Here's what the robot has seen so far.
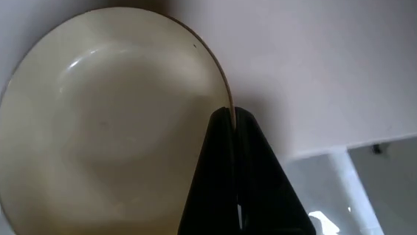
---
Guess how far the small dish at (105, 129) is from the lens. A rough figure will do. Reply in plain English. Estimated at 6 inches.
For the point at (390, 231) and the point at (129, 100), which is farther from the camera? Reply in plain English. Looks like the point at (390, 231).
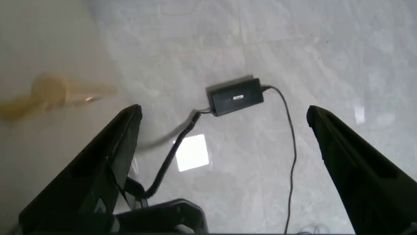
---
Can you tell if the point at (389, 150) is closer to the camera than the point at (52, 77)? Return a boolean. false
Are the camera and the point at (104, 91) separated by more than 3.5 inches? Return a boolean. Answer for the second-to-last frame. true
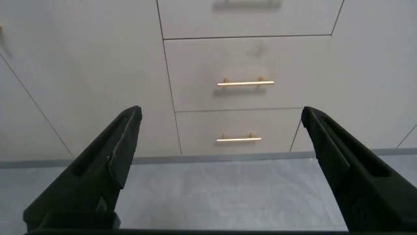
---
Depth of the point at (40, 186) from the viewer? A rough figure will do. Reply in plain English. The camera is 31 inches from the point at (40, 186).
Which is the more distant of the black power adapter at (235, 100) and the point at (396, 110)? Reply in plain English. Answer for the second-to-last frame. The point at (396, 110) is further.
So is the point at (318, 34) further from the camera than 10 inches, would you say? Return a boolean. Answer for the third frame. true
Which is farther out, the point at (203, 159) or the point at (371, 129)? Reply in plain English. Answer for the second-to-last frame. That would be the point at (371, 129).
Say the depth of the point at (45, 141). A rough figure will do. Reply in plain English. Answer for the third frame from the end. It's about 6 inches away.
